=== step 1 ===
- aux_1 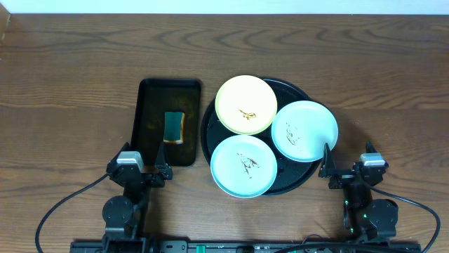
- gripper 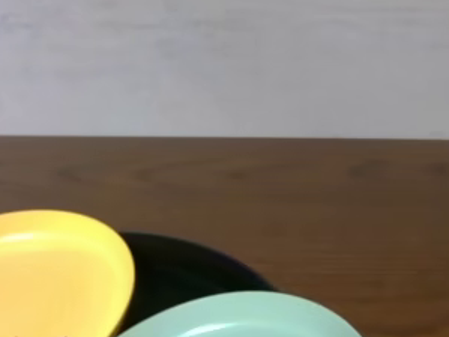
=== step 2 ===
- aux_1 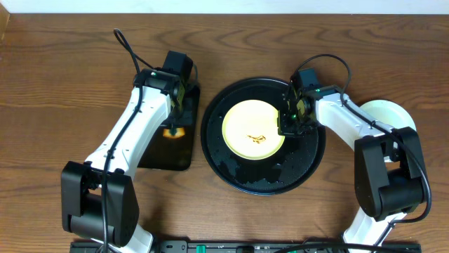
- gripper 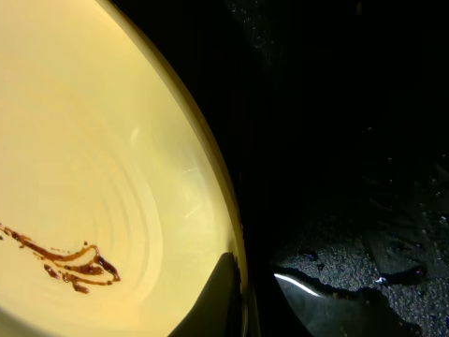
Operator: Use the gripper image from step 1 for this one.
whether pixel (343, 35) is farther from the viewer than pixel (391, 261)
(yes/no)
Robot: yes
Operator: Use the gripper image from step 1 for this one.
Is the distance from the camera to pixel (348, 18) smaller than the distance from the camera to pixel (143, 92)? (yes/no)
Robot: yes
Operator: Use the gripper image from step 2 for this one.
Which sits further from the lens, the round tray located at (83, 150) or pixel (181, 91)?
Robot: The round tray located at (83, 150) sits farther back.
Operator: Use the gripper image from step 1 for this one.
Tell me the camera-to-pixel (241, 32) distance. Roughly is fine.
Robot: Pixel (241, 32) sits about 21 in away.
